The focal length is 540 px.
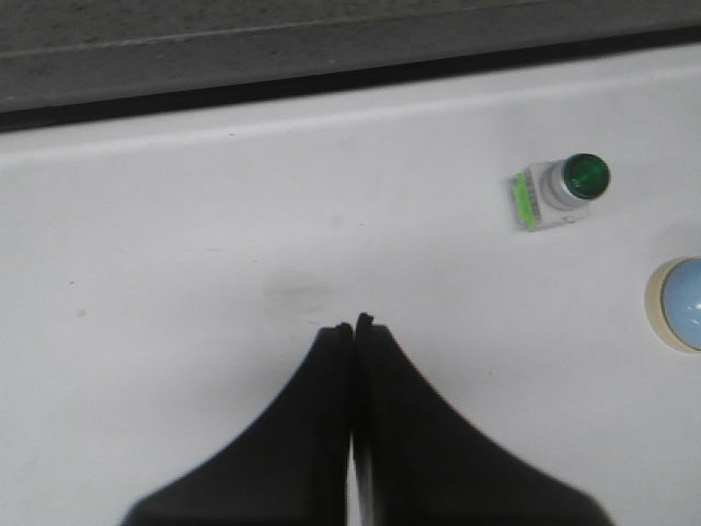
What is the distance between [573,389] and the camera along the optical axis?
0.347 meters

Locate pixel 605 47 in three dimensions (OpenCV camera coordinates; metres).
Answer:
(0.181, -0.137, 0.387)

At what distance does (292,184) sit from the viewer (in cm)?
35.0

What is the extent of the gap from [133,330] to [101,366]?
0.026 m

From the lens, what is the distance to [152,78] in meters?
0.288

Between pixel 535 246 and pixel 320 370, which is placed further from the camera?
pixel 535 246

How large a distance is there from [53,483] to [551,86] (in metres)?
0.400

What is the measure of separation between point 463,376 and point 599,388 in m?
0.089

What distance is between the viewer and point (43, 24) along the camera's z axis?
25.0 centimetres

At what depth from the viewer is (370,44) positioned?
29.5cm

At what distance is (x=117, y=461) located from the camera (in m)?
0.310

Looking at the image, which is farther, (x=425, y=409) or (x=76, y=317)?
(x=76, y=317)

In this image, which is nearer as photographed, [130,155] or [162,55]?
[162,55]

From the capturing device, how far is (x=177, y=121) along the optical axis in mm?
349

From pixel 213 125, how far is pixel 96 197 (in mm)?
84

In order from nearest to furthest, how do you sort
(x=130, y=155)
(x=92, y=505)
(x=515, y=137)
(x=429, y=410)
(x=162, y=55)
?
1. (x=429, y=410)
2. (x=162, y=55)
3. (x=92, y=505)
4. (x=130, y=155)
5. (x=515, y=137)

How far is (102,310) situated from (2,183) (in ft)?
0.326

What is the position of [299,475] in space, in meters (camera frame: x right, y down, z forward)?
(-0.006, 0.028, 0.064)

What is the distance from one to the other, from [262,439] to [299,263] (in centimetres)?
26.9

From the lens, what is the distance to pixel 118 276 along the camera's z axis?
327mm

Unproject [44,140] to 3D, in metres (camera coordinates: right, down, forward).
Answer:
(-0.191, -0.061, 0.337)

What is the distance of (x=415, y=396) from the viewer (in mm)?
87

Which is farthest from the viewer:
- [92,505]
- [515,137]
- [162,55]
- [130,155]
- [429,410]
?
[515,137]
